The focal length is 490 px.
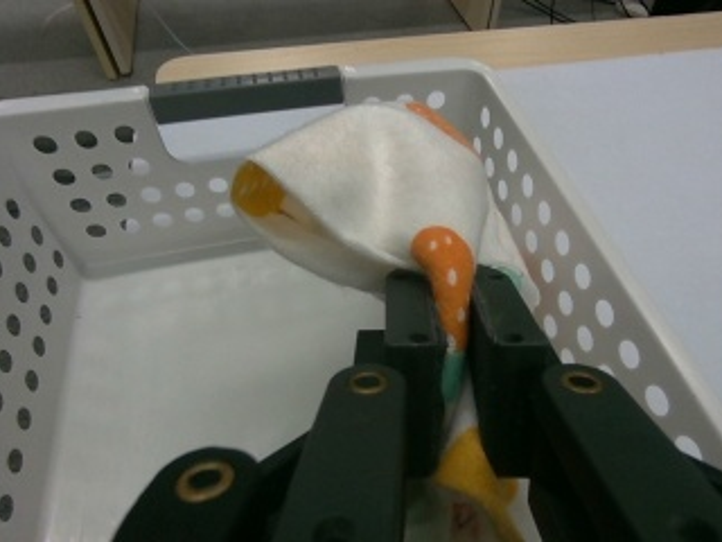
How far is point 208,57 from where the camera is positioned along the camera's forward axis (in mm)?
407

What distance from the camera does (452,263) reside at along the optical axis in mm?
96

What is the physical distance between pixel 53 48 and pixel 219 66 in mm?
1642

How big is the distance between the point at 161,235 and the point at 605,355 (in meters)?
0.202

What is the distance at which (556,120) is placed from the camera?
319 mm

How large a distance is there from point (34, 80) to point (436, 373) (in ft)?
6.157

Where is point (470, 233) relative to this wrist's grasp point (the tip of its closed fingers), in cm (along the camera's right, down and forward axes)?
(0.6, -1.5, 0.2)

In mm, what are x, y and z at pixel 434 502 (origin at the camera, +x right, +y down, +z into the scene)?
(13, 40, 83)

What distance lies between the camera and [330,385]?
0.072 meters

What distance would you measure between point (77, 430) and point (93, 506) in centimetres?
3.1

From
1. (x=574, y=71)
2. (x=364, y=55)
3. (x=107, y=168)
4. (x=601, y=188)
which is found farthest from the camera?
(x=364, y=55)

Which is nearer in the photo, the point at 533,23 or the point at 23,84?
the point at 23,84

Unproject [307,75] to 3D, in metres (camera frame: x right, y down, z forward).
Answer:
(-0.022, -0.081, 0.205)

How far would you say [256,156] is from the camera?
0.361 feet

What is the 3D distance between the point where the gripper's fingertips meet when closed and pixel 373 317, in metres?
0.117

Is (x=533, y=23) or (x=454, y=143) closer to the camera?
(x=454, y=143)

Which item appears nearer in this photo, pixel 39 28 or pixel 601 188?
pixel 601 188

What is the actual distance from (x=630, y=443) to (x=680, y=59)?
432mm

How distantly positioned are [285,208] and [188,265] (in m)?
0.150

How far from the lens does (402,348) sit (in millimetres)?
78

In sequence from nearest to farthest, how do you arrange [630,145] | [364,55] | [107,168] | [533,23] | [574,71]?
1. [107,168]
2. [630,145]
3. [574,71]
4. [364,55]
5. [533,23]

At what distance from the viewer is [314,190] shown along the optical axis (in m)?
0.108

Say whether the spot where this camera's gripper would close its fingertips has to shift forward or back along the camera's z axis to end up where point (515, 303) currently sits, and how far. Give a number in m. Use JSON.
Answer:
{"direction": "back", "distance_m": 0.023}

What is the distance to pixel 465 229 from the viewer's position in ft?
0.370

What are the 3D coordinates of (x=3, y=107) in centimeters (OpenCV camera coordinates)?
(-13.1, -6.0, 19.0)

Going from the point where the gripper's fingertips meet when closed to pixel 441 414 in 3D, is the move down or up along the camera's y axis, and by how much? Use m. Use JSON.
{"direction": "down", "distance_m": 0.018}

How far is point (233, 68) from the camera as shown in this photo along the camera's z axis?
39.4 cm
